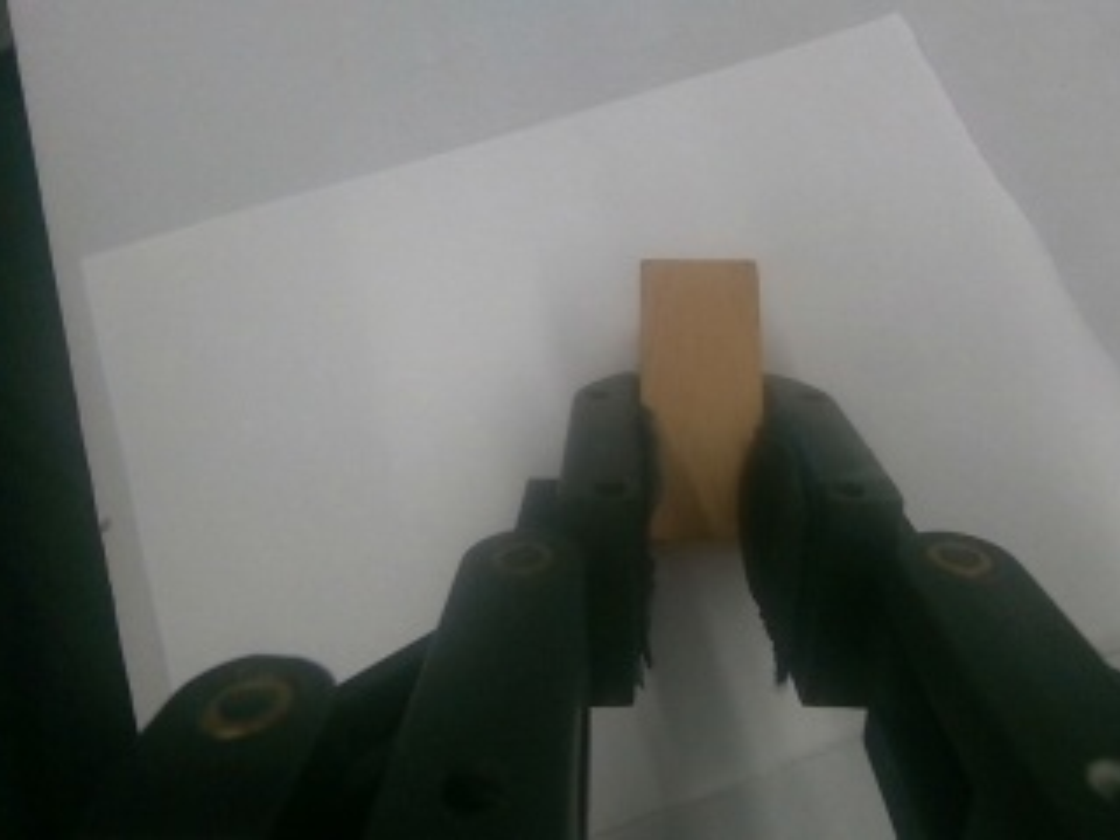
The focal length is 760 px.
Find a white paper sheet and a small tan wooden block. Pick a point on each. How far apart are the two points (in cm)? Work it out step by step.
White paper sheet: at (355, 337), depth ≈ 11.8 cm
Small tan wooden block: at (701, 292), depth ≈ 9.3 cm
Offset across the image ≈ 5.2 cm
Depth offset = 11.8 - 9.3 = 2.5 cm
Straight-line distance = √(offset across the image² + depth offset²) = √(5.2² + 2.5²) = 5.8 cm
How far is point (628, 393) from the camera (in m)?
0.094
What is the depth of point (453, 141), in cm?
12.6
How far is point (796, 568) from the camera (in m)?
0.077
